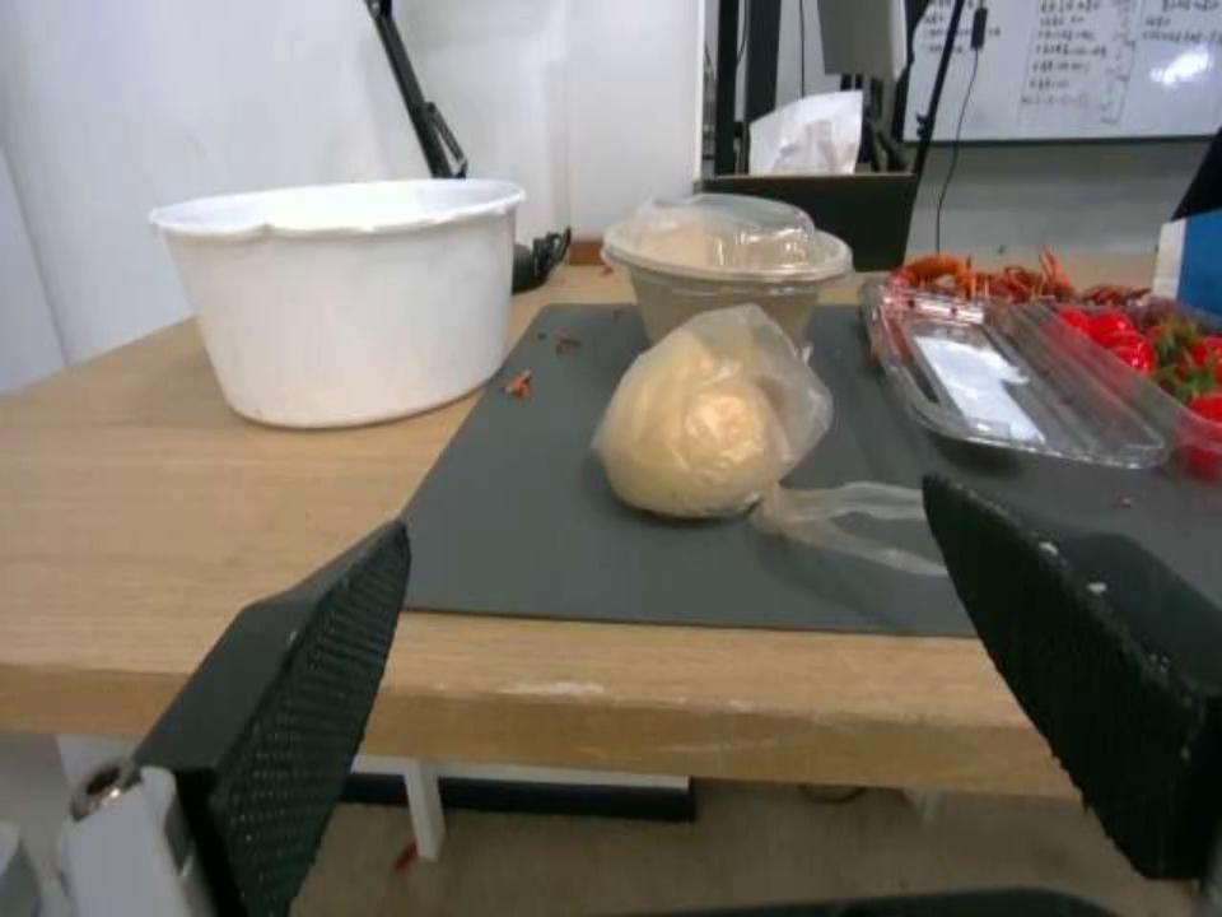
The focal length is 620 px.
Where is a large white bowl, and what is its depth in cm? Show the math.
Pixel: (350, 303)
Edges: (196, 314), (510, 295)
Span in the image = √((510 − 196)² + (314 − 295)²) = 315 px
True span ≈ 18.4 cm
Distance from the camera = focal length × true span ÷ span in the image = 620 × 18.4 ÷ 315 = 36.2 cm
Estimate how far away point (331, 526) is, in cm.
28.7
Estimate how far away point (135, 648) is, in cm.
22.7
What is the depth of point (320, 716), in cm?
8.2
